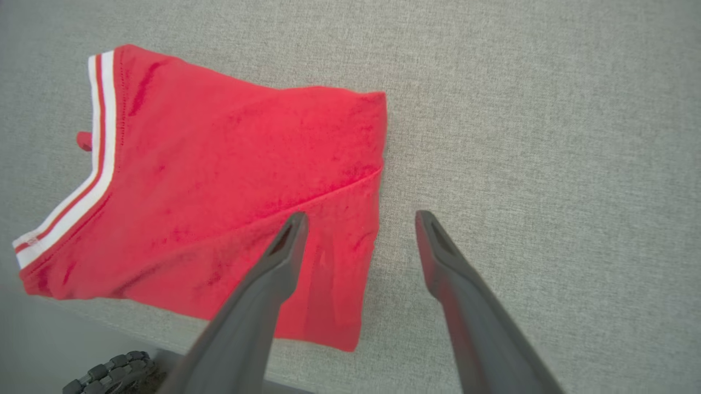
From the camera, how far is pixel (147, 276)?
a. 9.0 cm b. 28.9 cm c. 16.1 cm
c. 16.1 cm

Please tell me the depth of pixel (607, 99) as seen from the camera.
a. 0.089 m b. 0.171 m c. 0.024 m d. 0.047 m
b. 0.171 m

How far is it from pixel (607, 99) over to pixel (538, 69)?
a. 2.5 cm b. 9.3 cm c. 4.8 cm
c. 4.8 cm

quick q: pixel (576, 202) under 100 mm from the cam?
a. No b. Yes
a. No

